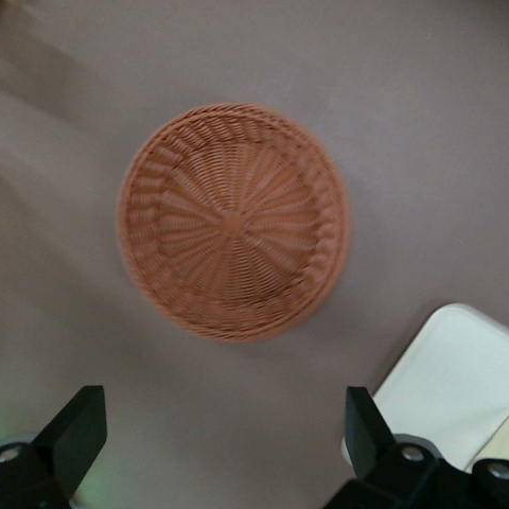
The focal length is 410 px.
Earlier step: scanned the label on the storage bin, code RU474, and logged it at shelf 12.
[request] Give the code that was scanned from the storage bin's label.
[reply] The code scanned from the label was RU474.
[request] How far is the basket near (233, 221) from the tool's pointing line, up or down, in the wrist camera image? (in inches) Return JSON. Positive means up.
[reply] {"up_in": 1.5}
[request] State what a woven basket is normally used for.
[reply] It is normally used to hold or carry things such as bread, fruit or small items.
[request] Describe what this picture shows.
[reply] A round, reddish-brown woven basket sits on a plain grey surface, with a smooth white object with rounded corners at the right and two black gripper fingers at the bottom edge.
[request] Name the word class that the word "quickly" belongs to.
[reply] "Quickly" is an adverb.
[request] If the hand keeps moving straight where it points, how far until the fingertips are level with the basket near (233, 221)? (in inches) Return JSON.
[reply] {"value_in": 15.6}
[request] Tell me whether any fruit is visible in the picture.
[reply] No, there's no fruit.
